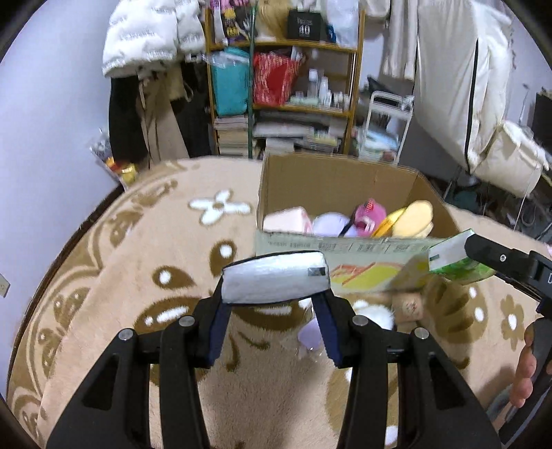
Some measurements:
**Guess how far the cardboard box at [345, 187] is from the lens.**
0.301 m

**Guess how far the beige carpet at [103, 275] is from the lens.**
0.238 m

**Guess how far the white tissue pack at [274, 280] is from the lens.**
0.087 m

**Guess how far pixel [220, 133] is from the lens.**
0.977 m

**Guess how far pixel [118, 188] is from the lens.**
1.010 m

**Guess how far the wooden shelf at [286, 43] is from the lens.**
0.667 m

